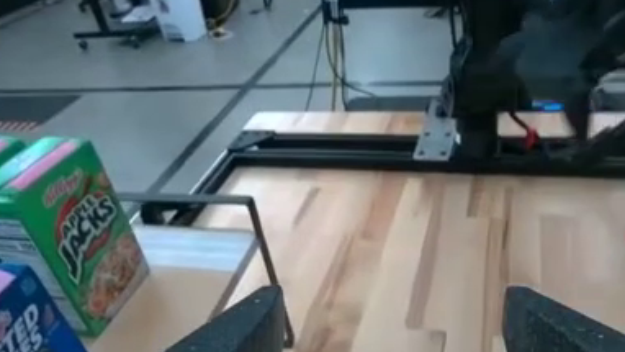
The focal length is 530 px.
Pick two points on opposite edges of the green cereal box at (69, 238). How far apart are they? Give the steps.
Real size ≈ 12.6 cm
Endpoints: (15, 156), (117, 310)
Size in the image = √((117 − 15)² + (310 − 156)²) = 185 px
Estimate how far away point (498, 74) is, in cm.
64.4
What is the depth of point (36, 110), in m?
3.422
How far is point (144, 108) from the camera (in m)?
3.205
